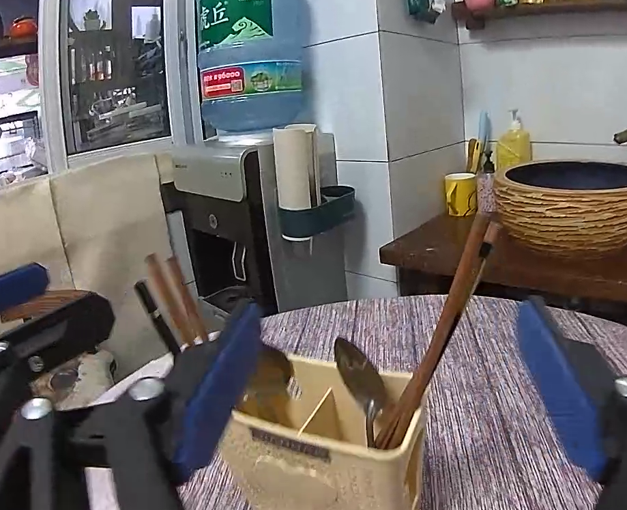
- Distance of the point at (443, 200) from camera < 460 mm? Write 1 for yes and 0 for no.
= 0
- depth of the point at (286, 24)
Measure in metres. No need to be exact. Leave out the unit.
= 0.86
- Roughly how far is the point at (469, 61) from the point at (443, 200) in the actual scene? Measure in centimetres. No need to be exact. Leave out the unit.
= 43
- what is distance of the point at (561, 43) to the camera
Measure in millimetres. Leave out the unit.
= 859
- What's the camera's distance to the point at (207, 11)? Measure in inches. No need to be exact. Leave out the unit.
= 32
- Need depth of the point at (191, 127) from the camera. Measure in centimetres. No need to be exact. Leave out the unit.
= 112
